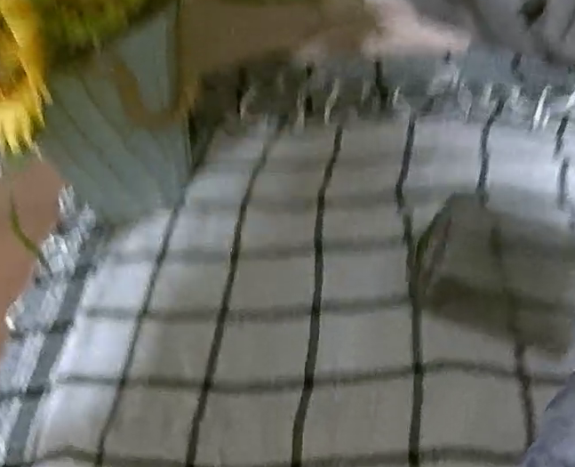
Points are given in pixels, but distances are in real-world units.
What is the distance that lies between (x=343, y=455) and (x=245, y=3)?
390 millimetres

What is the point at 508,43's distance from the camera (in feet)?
1.460

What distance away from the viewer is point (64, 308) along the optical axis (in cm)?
39.4

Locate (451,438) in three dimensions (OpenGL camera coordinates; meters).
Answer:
(0.082, -0.102, -0.251)

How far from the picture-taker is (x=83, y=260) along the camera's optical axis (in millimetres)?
430

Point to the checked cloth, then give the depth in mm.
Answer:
(256,414), 289 mm

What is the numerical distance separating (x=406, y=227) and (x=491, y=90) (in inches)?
6.80

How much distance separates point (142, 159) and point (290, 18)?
0.195 metres

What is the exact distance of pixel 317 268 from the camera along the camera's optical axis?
35.9 cm

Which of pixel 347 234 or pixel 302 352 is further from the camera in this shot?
pixel 347 234

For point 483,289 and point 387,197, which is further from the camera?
point 387,197

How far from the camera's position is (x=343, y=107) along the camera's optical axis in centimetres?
48.7

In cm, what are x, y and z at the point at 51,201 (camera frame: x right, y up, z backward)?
(-24.2, 4.8, -52.7)

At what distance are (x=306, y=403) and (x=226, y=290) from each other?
0.107 metres

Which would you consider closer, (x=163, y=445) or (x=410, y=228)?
(x=163, y=445)

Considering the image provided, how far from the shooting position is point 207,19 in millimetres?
471

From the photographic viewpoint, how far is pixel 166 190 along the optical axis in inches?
17.35

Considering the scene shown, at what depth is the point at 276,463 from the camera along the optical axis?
264 millimetres
